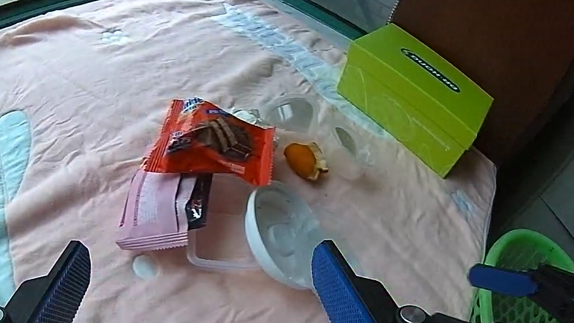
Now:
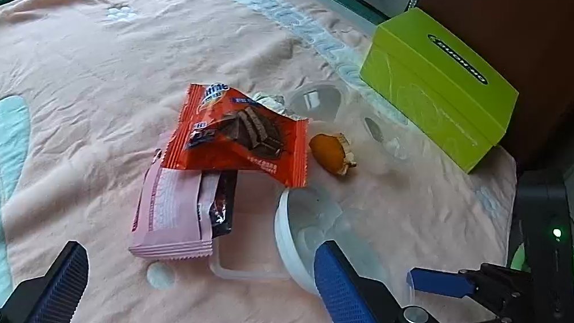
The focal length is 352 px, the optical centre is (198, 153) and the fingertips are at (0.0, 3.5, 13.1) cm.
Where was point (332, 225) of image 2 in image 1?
[303, 223]
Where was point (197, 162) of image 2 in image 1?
[175, 166]
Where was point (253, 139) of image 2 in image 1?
[223, 145]
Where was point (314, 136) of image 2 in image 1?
[288, 145]
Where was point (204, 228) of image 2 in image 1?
[181, 222]
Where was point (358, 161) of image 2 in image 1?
[330, 167]
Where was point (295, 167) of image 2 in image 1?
[262, 169]
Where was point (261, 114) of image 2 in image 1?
[232, 123]
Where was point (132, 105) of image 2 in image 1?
[122, 120]
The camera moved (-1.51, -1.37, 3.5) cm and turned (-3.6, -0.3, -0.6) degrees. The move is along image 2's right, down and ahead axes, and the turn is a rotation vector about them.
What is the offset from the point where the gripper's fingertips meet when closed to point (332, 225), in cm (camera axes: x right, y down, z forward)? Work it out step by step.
Match in image 1: (303, 223)
Lens distortion: too large to triangulate
Depth ~ 26.1 cm
Right of the camera ~ 10.6 cm
Down from the camera ~ 5.7 cm
Offset = (right, down, depth) - fingertips = (10.6, 5.7, 26.1) - (0.0, 3.5, 13.1) = (10.6, 2.2, 13.0) cm
Would closing now pinch that exact spot? no
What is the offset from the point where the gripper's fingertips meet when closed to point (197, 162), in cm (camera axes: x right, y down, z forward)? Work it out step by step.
Match in image 1: (175, 166)
Lens distortion: small
With the camera's turn undone = (175, 166) rotated by (3.6, 0.3, 0.6) degrees = (177, 144)
Shift in x = 177 - 197 = -20 px
Pixels from centre = 177 - 198 = -21 px
Depth = (focal length * move right - pixels from centre * move ahead) / shift = (352 * (-1.51) - (-21) * 3.5) / (-20) = (-531.52 - (-73.5)) / (-20) = -458.02 / (-20) = 22.9 cm
Right of the camera = (x - centre x) * depth / focal length = (197 - 198) * 22.9 / 352 = -0.1 cm
Down from the camera = (y - centre y) * depth / focal length = (162 - 153) * 22.9 / 352 = 0.6 cm
Offset = (right, down, depth) - fingertips = (-0.1, 0.6, 22.9) - (0.0, 3.5, 13.1) = (-0.1, -2.9, 9.8) cm
Would closing now pinch that exact spot? no
